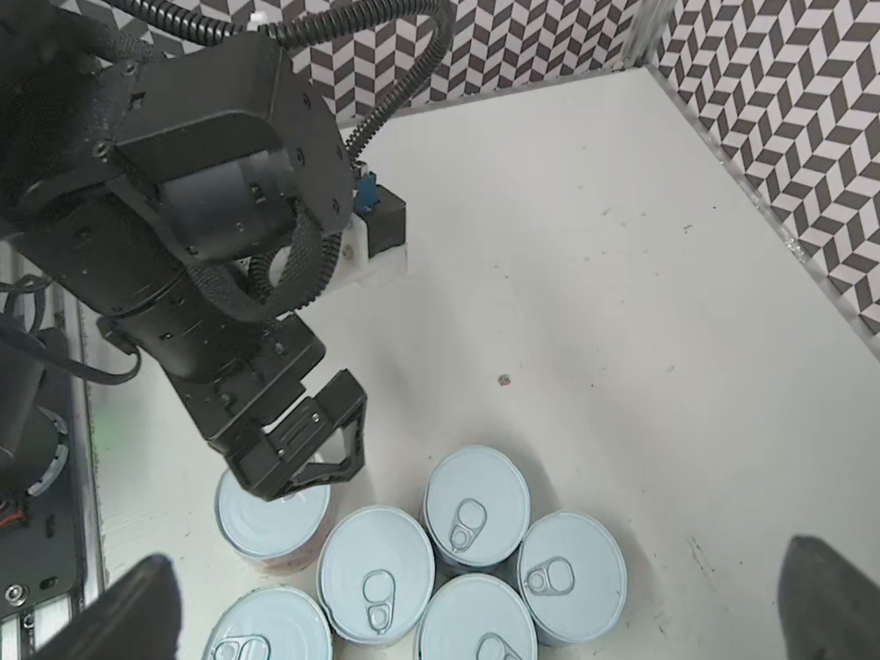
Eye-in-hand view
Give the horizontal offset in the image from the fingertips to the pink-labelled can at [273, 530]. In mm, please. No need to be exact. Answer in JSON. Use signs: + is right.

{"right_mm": -117}

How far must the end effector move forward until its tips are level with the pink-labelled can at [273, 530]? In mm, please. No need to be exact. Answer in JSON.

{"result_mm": 200}

